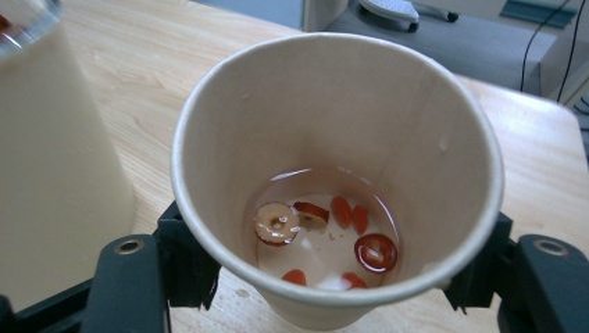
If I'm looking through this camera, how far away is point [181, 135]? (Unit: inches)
2.8
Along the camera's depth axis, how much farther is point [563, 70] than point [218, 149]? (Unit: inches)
46.2
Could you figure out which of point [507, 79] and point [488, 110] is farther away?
point [507, 79]
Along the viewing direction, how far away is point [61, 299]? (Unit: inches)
2.5
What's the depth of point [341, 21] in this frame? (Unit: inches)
70.8
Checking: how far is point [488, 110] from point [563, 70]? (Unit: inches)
54.6
